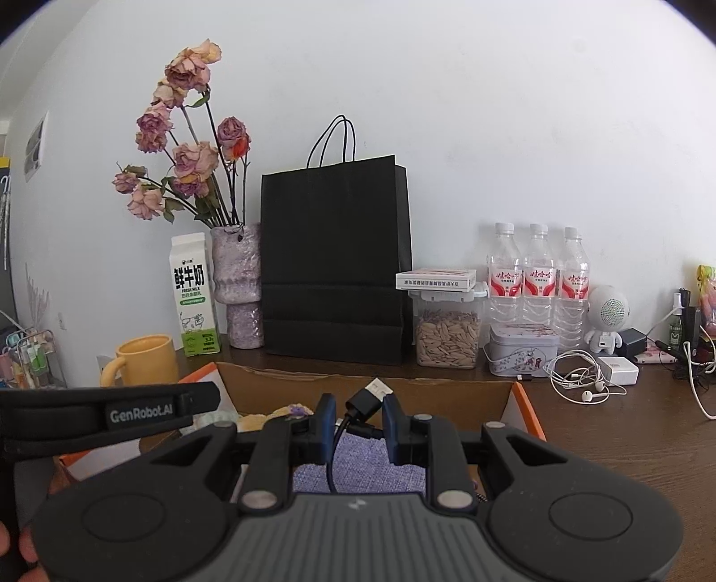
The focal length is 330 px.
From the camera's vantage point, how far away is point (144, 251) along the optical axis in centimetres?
80.7

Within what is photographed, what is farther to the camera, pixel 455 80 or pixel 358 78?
pixel 358 78

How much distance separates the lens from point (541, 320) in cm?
49.6

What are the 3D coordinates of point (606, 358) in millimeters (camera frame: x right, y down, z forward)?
(384, 54, 410)

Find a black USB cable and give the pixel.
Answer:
(364, 401)

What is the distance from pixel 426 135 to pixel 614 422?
1.772 ft

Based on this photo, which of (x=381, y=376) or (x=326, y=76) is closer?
(x=381, y=376)

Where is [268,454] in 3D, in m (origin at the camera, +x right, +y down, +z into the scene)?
(-0.021, 0.030, 0.071)

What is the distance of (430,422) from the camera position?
3.64 inches

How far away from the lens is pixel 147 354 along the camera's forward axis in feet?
1.29

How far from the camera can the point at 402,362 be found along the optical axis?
0.53m

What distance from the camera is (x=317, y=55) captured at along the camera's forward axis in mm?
529

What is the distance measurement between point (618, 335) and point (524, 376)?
22.9cm

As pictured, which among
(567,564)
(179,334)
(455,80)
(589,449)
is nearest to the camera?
(567,564)

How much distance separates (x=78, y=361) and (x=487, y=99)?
1.77 meters

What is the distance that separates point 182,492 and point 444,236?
57.5cm

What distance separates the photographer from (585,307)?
1.548 feet

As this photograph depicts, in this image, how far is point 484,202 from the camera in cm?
52.4
